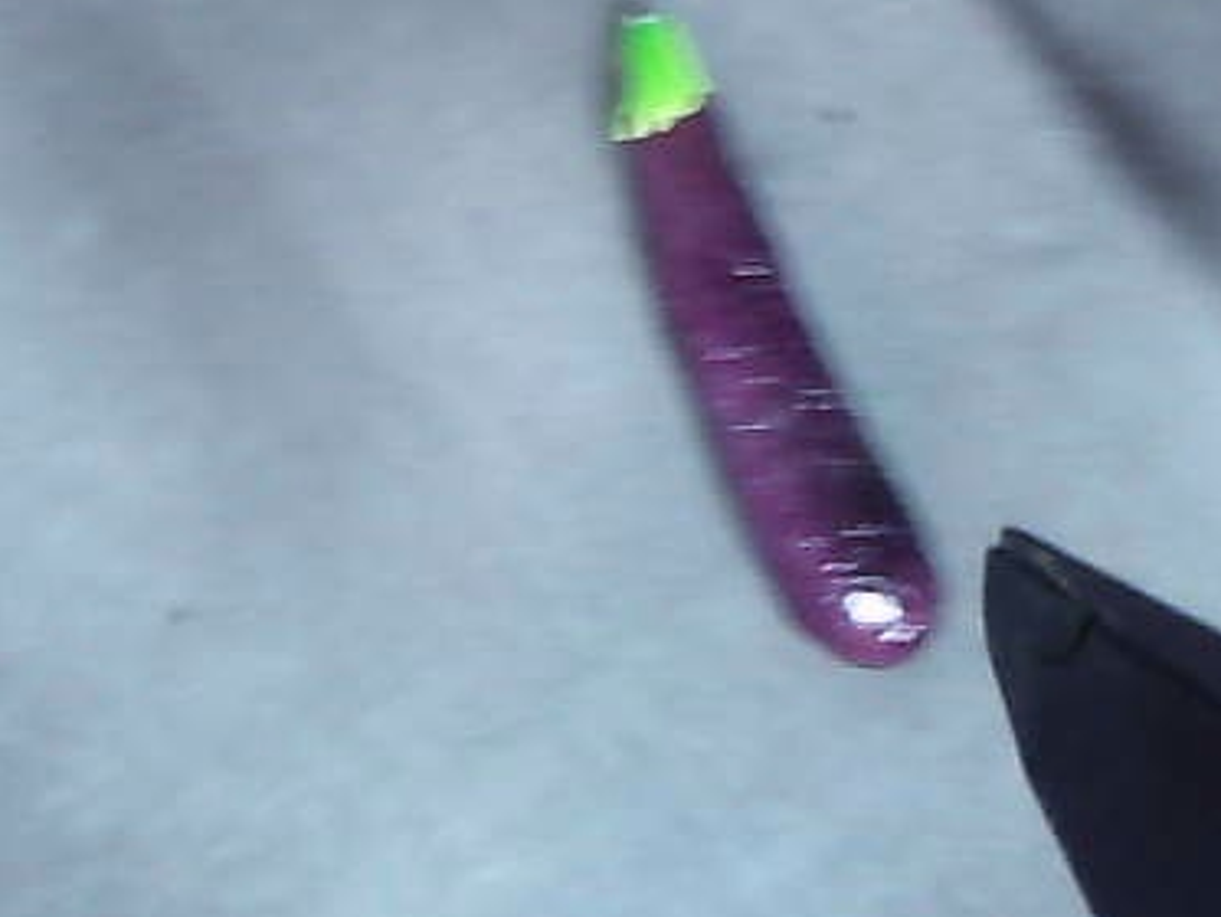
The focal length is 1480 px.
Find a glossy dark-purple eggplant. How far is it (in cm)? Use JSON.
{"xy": [770, 371], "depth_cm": 36.6}
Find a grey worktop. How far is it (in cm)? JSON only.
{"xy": [73, 158], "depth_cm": 40.9}
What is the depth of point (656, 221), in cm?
38.0
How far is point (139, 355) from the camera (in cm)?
40.0
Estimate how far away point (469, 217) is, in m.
0.405
